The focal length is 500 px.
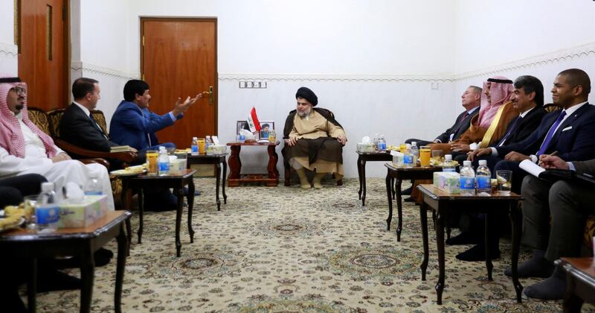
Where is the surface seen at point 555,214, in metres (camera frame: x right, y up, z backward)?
(1.32, -0.30, -2.56)

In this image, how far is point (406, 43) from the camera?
23.5 ft

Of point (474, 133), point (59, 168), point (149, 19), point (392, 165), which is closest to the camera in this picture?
point (59, 168)

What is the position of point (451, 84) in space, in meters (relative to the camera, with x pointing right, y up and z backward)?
(2.24, 1.04, -7.22)

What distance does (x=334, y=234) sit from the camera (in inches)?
151

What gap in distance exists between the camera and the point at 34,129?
11.6 feet

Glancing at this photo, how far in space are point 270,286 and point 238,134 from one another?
4430 millimetres

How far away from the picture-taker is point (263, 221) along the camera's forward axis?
169 inches

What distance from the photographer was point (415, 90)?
721 cm

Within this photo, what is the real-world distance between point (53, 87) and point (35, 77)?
453 mm

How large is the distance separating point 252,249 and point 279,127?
389cm

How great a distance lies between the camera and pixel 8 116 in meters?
3.21

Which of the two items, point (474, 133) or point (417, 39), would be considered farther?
point (417, 39)

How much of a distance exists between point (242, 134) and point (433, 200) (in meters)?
4.25

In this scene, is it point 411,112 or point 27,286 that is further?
point 411,112

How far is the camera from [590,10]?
13.1ft

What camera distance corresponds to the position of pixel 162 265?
9.98 ft

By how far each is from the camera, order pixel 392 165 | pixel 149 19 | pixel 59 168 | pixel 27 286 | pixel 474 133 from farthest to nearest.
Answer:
pixel 149 19
pixel 474 133
pixel 392 165
pixel 59 168
pixel 27 286

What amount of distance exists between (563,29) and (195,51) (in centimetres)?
468

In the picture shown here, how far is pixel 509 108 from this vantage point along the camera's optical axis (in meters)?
4.43

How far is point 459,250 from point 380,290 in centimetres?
104

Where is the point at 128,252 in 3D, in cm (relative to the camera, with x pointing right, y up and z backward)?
(-110, -62, -324)

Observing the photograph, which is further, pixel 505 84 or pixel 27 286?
pixel 505 84
